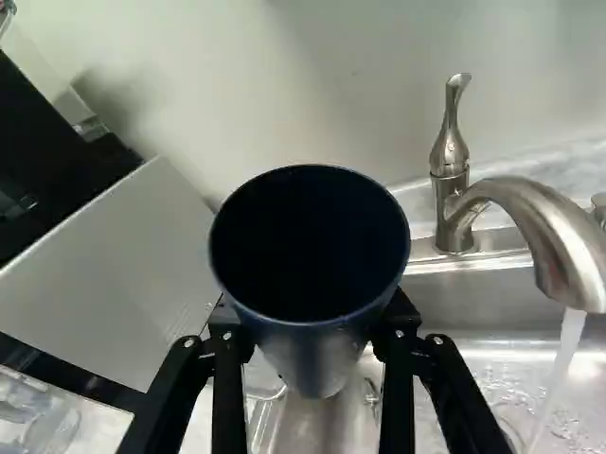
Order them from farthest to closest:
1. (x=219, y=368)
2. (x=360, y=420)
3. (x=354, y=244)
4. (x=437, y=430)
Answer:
(x=360, y=420)
(x=437, y=430)
(x=354, y=244)
(x=219, y=368)

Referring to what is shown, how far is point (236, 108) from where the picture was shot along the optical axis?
42.2 centimetres

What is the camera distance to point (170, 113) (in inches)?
17.94

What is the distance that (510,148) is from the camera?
14.68 inches

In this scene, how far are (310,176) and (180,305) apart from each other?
0.433 metres

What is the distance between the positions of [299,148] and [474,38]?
0.993 ft

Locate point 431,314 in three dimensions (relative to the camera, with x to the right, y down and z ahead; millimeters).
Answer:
(239, 156, 448)

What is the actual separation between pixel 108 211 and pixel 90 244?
0.187 feet

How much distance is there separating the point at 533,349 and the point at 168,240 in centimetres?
71.1

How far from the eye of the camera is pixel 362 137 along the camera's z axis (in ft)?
1.351

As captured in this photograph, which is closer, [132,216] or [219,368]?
[219,368]

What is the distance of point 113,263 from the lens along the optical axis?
0.345 meters

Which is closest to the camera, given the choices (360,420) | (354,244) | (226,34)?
(354,244)

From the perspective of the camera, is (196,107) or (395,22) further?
(196,107)

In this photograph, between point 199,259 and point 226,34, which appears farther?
point 199,259

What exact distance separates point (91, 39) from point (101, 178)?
26.2cm

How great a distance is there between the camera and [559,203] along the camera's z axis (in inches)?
6.25

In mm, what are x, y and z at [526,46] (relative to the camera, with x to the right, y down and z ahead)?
(287, -253, 285)

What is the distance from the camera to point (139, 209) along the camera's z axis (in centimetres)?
39.1

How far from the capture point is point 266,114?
1.375 feet

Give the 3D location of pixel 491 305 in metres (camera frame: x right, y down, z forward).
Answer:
(0.319, 0.122, 0.394)

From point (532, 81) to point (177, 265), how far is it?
650mm

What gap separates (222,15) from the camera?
1.086ft
